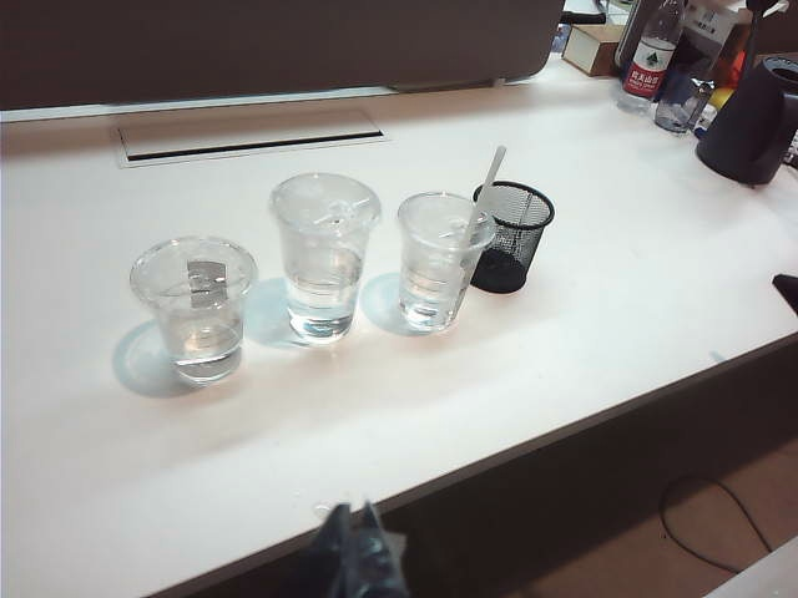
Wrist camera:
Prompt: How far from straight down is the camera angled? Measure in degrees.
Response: around 48 deg

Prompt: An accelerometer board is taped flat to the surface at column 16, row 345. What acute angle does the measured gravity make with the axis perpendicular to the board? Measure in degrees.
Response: around 0 deg

